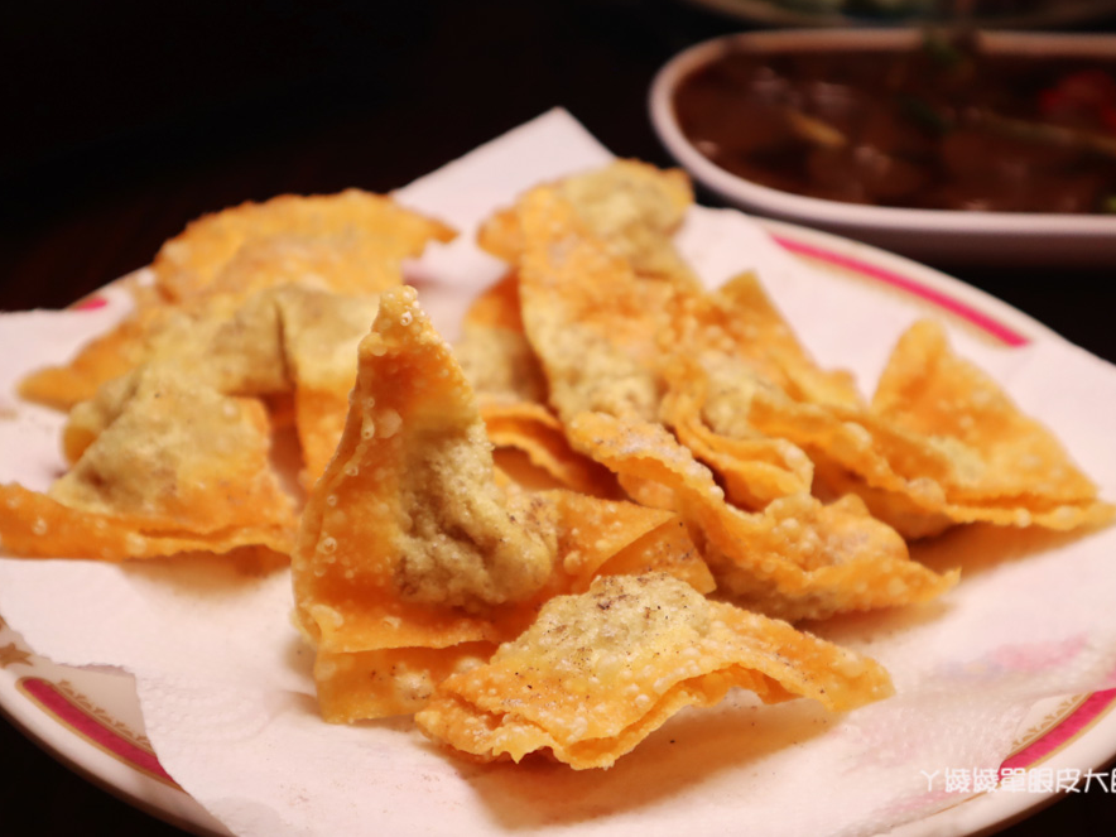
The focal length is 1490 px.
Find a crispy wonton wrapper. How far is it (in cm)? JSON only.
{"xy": [633, 673], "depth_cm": 25.0}
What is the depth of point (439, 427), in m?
0.27
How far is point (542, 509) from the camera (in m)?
0.28
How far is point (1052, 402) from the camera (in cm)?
34.1
